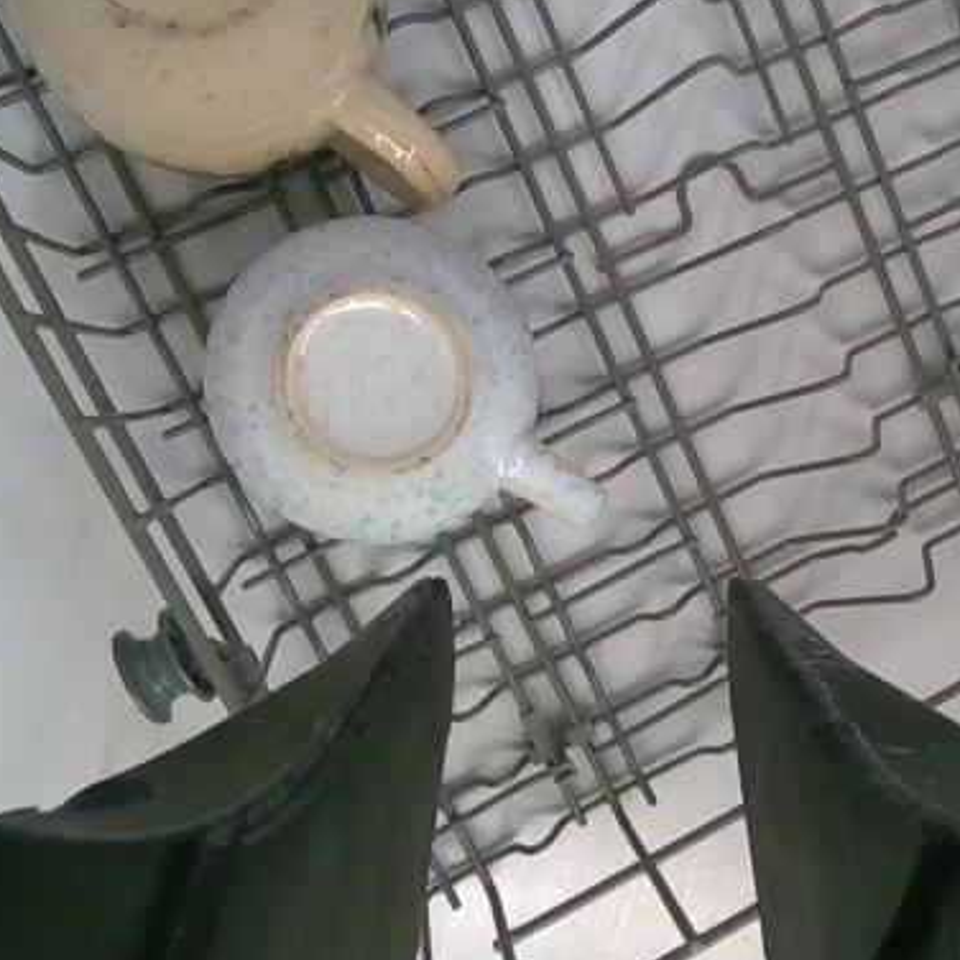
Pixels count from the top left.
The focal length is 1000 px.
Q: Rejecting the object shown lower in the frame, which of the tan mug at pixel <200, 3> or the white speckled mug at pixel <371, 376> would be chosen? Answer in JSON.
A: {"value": "the tan mug"}
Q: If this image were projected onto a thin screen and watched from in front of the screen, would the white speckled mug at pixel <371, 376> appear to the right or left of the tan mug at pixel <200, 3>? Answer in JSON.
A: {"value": "right"}
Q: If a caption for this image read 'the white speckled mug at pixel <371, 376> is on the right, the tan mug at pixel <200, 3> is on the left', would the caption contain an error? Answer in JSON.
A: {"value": "no"}
